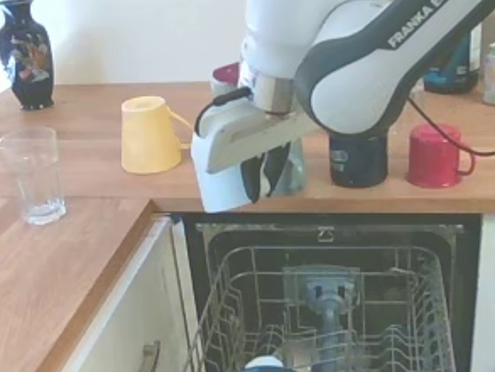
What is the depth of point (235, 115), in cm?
72.4
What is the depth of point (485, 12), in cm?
53.0
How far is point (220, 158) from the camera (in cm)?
75.1
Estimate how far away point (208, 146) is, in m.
0.734
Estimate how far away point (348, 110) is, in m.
0.592
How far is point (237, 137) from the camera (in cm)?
74.9
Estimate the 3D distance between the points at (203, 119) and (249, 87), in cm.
6.1
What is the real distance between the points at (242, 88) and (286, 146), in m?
0.131
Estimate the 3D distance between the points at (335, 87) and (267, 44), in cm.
12.5
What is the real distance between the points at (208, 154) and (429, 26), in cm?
29.5
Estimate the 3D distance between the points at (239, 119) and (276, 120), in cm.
6.4
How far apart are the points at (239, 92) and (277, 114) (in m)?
0.055
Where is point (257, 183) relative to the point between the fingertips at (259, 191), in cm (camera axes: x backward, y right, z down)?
3.7, -0.2, -1.2
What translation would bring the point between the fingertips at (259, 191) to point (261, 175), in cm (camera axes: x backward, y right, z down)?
4.4, 0.2, -2.3
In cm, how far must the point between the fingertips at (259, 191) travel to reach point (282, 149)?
8.0
